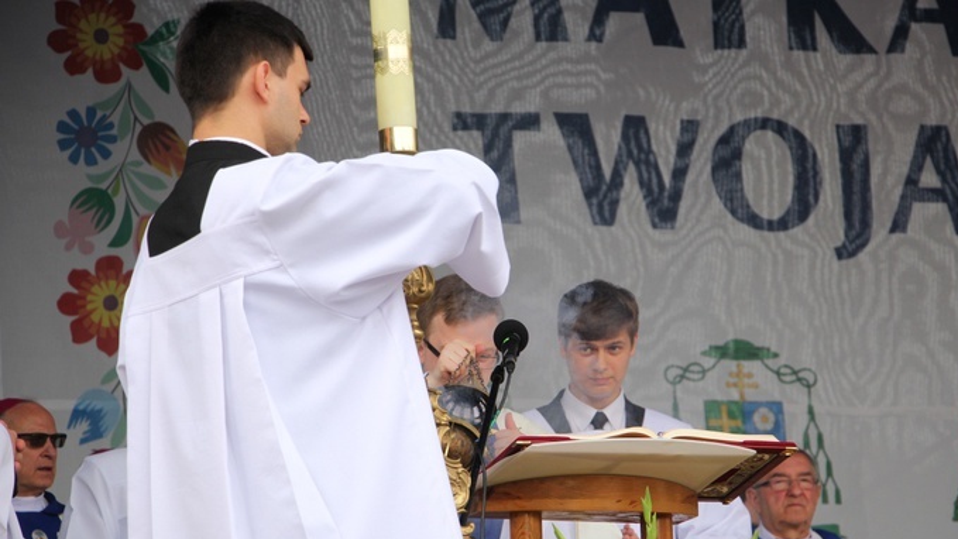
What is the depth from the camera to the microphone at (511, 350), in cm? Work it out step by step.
Opposite edges: (510, 318), (510, 374)
True span parallel to the image plane ~ 12.1 cm
Span in pixels = 374 - 318 = 56 px
Focal length ~ 3180 px
Distance from the camera = focal length * true span / span in pixels = 3180 * 12.1 / 56 = 687.1 cm
